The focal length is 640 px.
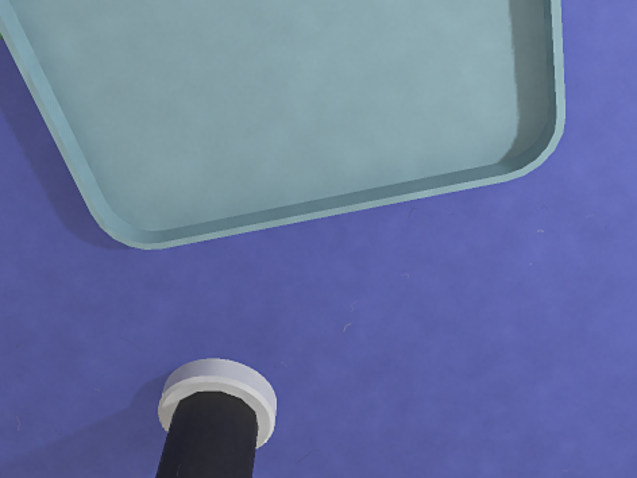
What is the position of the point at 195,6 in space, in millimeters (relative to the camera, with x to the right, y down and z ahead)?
(-65, -123, 336)

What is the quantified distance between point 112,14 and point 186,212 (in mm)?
126

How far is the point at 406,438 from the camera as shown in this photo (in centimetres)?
52.0

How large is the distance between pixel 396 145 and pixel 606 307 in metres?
0.191

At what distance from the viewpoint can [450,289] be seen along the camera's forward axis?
438mm

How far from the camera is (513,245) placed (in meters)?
0.417

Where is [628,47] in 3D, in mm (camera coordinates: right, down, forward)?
(163, -101, 347)

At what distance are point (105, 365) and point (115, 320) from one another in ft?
0.156

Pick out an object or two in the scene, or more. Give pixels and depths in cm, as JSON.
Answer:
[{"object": "tray", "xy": [277, 57], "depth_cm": 35.0}]

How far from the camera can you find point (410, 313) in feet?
1.477

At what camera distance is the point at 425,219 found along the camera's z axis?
1.338 ft

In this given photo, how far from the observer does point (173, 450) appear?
43.1cm

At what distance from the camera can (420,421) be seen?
1.671ft

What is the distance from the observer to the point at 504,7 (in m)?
0.333
